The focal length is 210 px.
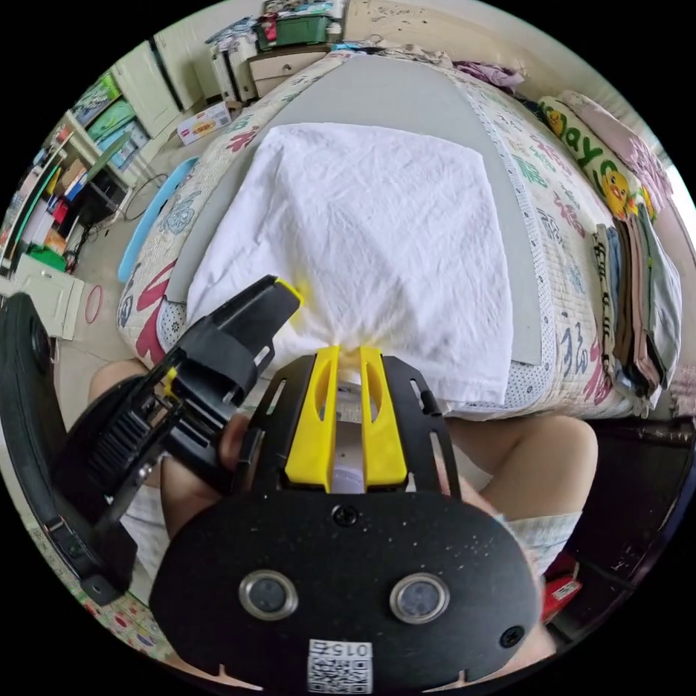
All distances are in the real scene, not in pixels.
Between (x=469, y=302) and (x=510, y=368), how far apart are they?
0.383 ft

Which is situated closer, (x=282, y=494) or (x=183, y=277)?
(x=282, y=494)

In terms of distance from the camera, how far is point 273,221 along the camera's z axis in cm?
21.1

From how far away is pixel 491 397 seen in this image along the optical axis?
0.652 feet

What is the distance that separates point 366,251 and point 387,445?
19.6 centimetres

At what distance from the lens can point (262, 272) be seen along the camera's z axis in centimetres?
20.5

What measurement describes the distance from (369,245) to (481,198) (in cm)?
21.5

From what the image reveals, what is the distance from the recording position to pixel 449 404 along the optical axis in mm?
195

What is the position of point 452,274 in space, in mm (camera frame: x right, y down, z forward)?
(121, -87, 218)

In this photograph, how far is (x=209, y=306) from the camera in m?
0.19

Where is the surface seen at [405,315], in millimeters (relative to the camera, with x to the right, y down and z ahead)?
(59, -33, 208)

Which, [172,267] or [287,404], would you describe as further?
[172,267]

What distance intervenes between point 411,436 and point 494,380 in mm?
195

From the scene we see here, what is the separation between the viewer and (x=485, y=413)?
274mm

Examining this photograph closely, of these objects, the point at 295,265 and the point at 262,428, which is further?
the point at 295,265

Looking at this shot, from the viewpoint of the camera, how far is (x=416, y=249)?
0.22 meters

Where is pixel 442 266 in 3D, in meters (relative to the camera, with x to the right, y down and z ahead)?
(0.107, -0.094, 0.218)

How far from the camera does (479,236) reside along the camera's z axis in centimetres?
22.9

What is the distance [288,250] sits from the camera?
8.20 inches

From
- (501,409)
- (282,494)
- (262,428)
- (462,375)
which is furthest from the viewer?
(501,409)

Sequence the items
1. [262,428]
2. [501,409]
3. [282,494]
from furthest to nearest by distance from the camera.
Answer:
[501,409]
[262,428]
[282,494]

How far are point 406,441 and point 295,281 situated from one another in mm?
187

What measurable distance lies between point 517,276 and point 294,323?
32.0cm
